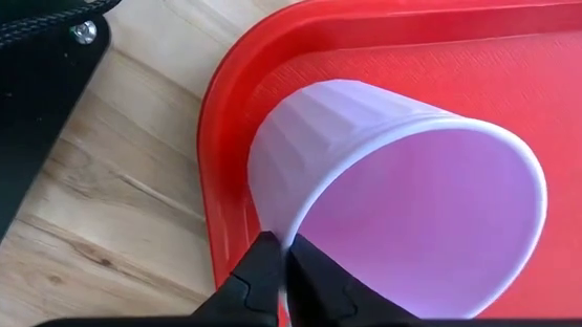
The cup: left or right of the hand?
right
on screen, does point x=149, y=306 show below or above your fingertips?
below
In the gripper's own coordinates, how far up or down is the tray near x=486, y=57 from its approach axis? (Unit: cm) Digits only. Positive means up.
+6.2
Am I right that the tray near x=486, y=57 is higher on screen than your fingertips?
yes
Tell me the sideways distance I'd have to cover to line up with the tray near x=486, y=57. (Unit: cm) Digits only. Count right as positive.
+12.4
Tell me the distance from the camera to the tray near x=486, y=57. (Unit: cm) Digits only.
19.4
